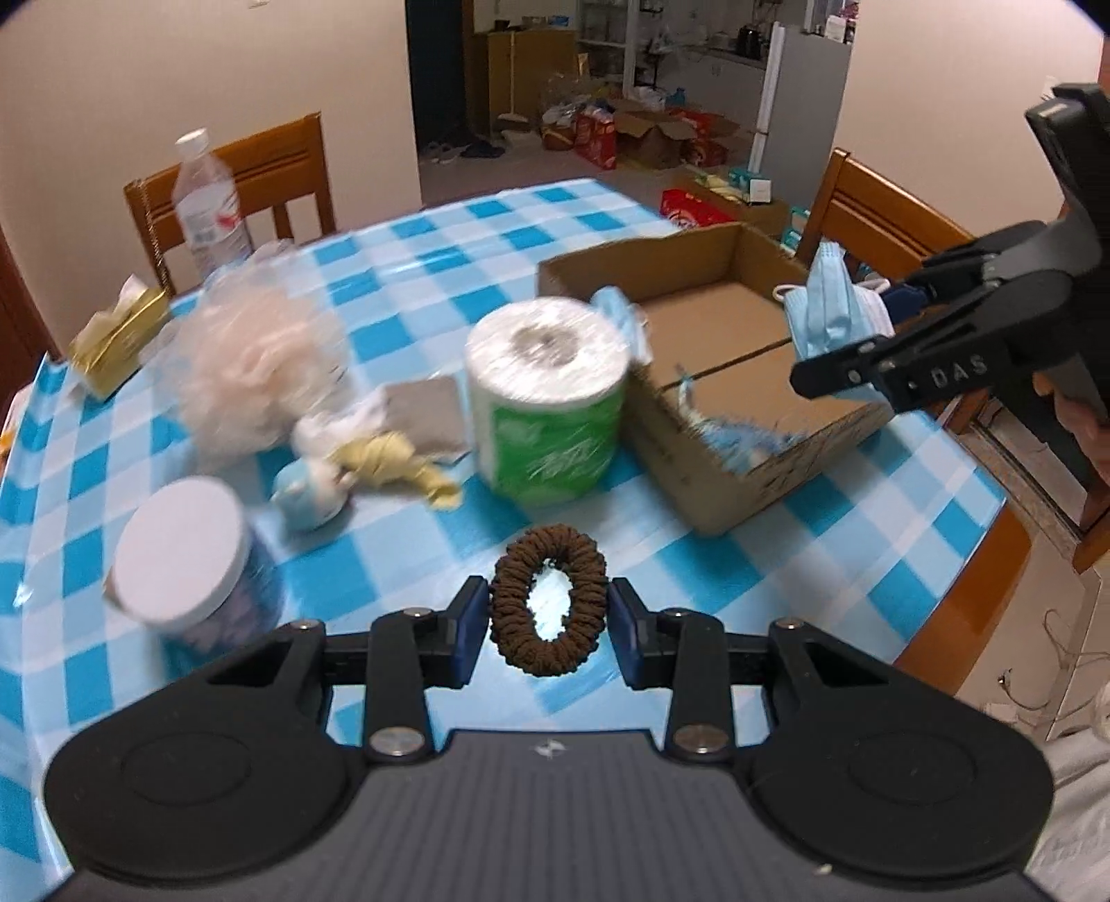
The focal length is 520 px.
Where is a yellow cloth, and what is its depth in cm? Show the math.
Position in the image: (383, 458)
Endpoints: (342, 445), (458, 485)
Size in the image = sqrt((458 - 342)^2 + (485 - 445)^2) = 123 px
True size ≈ 8.6 cm
Distance = focal length * true size / size in the image = 520 * 8.6 / 123 = 36.4 cm
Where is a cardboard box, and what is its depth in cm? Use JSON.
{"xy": [703, 286], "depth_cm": 51.1}
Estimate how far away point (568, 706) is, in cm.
26.4
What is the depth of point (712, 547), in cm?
33.1
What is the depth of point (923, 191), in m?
1.193
